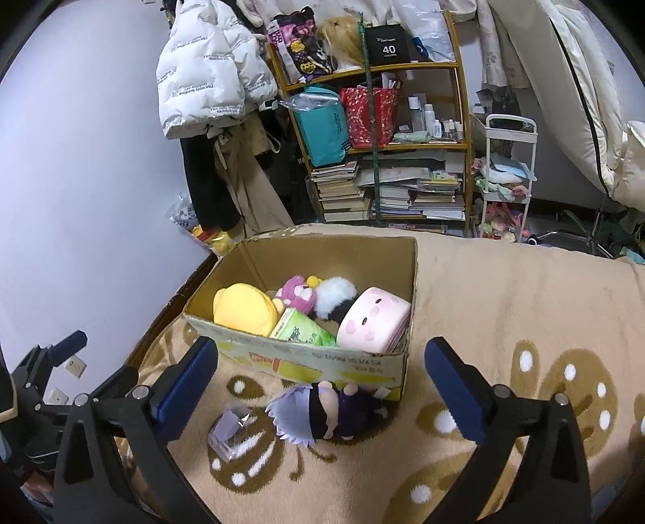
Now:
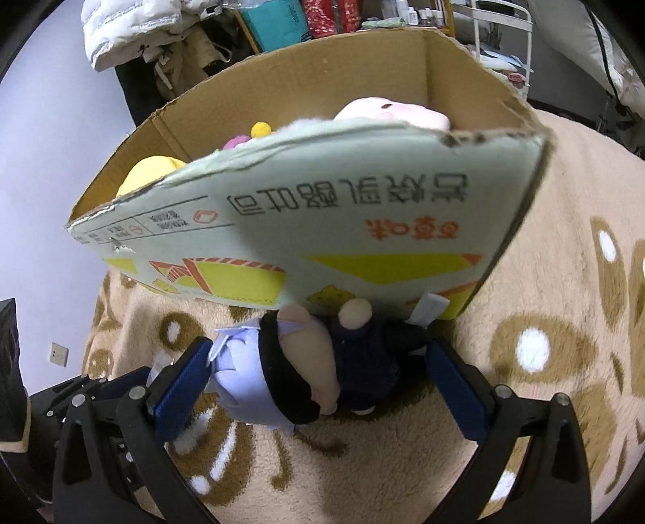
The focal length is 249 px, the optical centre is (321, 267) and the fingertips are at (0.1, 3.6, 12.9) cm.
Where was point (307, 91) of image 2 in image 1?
[342, 262]
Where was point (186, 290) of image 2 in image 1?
[259, 366]
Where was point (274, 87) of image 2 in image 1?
[323, 254]
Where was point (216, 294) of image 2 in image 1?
[278, 373]
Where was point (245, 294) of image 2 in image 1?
[296, 376]
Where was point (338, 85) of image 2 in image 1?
[360, 263]
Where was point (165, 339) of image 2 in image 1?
[232, 390]
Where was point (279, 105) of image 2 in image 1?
[324, 265]
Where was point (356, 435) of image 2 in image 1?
[342, 452]
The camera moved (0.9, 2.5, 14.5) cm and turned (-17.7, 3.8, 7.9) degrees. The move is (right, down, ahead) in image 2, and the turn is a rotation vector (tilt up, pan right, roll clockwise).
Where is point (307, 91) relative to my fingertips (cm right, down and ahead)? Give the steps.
In image 1: (342, 262)
Lens distortion: too large to triangulate
Depth by eye ≈ 14.7 cm
Right of the camera ≈ -1.0 cm
Down from the camera ≈ -12.7 cm
From the fingertips = (right, down, depth) - fingertips = (-1.0, -12.7, 14.7) - (0.1, 3.6, 12.9) = (-1.1, -16.3, 1.8) cm
Between the fingers? no
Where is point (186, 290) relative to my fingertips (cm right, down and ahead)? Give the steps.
In image 1: (259, 366)
Lens distortion: too large to triangulate
Depth by eye ≈ 15.0 cm
Right of the camera ≈ -9.1 cm
Down from the camera ≈ 1.5 cm
From the fingertips = (right, down, depth) - fingertips = (-9.1, 1.5, 15.0) - (0.1, 3.6, 12.9) = (-9.2, -2.1, 2.1) cm
Between the fingers? no
